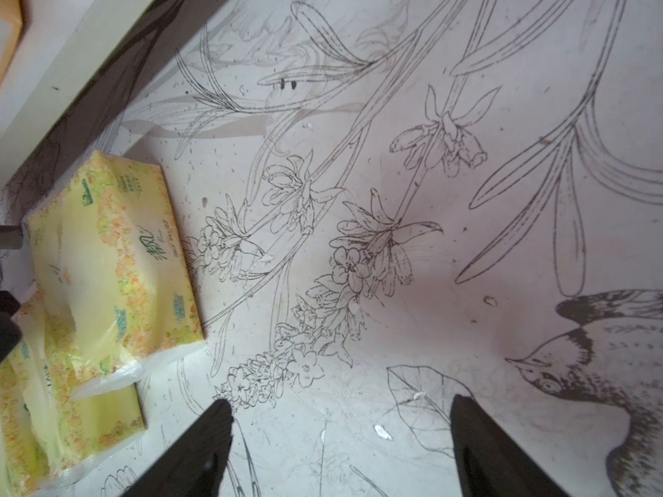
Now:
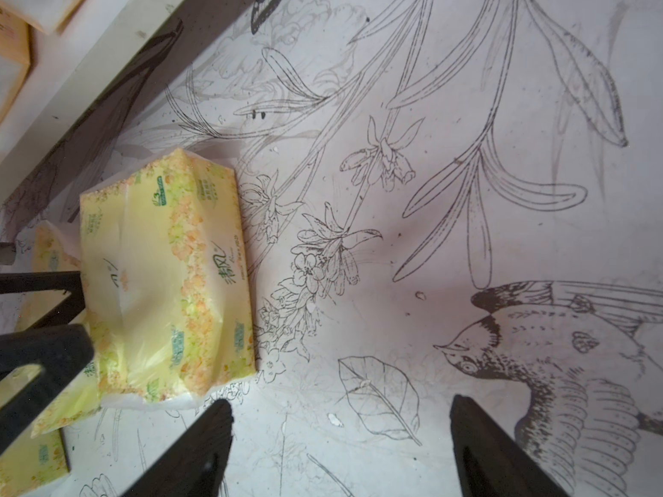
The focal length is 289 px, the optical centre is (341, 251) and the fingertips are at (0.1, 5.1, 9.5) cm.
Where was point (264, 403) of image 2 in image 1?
[299, 408]
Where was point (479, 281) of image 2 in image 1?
[567, 286]
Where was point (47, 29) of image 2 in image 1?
out of view
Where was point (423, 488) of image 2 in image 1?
out of view
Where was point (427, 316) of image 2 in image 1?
[498, 325]
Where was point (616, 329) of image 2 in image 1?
out of view
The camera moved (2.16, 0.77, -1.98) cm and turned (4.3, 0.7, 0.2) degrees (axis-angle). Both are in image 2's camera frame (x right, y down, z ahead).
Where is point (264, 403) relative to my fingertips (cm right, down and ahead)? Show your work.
In image 1: (299, 408)
Lens distortion: small
With the camera's turn undone = (299, 408) rotated by (-4.3, -0.7, -0.2) degrees = (294, 438)
Shift in y = 438 − 403 = 35 px
Pixels from centre = 438 − 251 = 187 px
Depth = (focal length × move down − pixels from centre × move ahead) ÷ shift = (289 × 0.77 − 187 × (-1.98)) ÷ 35 = (222.53 − (-370.26)) ÷ 35 = 592.79 ÷ 35 = 16.9 cm
Right of the camera ≈ -4.6 cm
Down from the camera ≈ 8.3 cm
Offset = (right, down, depth) − fingertips = (-4.6, 8.3, 16.9) − (0.1, 5.1, 9.5) = (-4.7, 3.2, 7.4) cm
Would closing now pinch that exact spot? no
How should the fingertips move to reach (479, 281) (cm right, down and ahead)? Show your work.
In image 1: (567, 286)
Lens distortion: small
With the camera's turn undone = (567, 286) rotated by (-4.3, -0.7, -0.2) degrees = (564, 307)
Shift in x = 564 − 479 = 85 px
Pixels from centre = 564 − 341 = 223 px
Depth = (focal length × move right − pixels from centre × move ahead) ÷ shift = (289 × 2.16 − 223 × (-1.98)) ÷ 85 = (624.24 − (-441.54)) ÷ 85 = 1065.78 ÷ 85 = 12.5 cm
Right of the camera = (x − centre x) × depth ÷ focal length = (479 − 341) × 12.5 ÷ 289 = 6.0 cm
Down from the camera = (y − centre y) × depth ÷ focal length = (281 − 251) × 12.5 ÷ 289 = 1.3 cm
Offset = (right, down, depth) − fingertips = (6.0, 1.3, 12.5) − (0.1, 5.1, 9.5) = (5.9, -3.8, 3.0) cm
Would closing now pinch that exact spot? no
